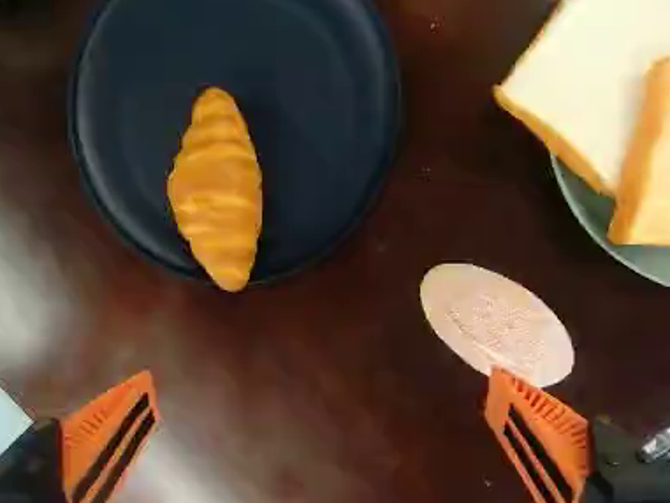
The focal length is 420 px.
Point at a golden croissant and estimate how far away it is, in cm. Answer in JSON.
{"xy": [213, 194], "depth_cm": 28.6}
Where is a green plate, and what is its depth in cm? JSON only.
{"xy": [586, 218], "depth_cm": 28.6}
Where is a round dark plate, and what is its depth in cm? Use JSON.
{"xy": [322, 16], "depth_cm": 30.5}
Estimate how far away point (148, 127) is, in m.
0.33
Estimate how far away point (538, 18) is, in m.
0.29
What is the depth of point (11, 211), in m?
0.37
